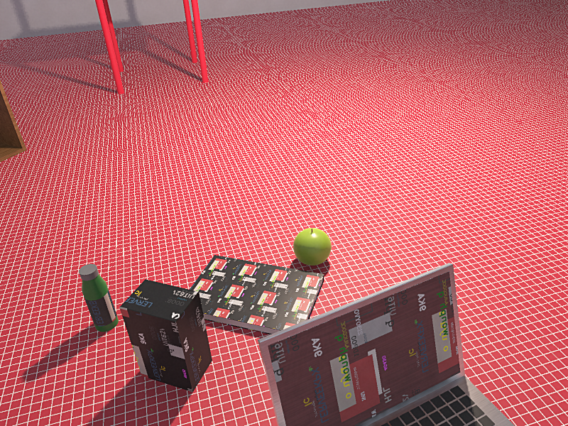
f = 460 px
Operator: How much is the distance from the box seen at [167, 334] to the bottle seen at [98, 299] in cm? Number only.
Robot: 21.4
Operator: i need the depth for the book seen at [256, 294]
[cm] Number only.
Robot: 90.5
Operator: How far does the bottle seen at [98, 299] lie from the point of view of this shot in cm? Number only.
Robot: 82.3
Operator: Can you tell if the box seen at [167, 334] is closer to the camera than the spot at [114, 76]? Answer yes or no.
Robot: yes
